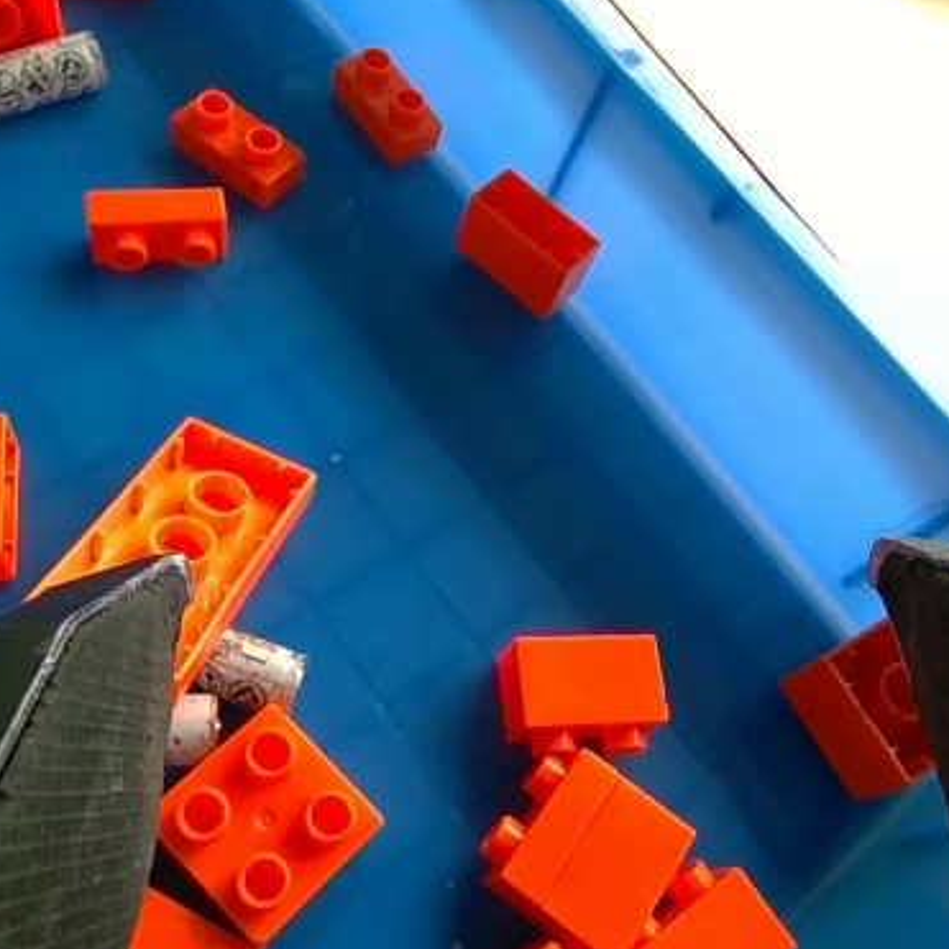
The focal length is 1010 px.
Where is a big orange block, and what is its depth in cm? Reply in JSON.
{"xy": [264, 819], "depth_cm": 16.3}
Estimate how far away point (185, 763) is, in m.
0.17
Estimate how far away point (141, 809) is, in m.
0.09
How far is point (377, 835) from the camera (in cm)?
18.4
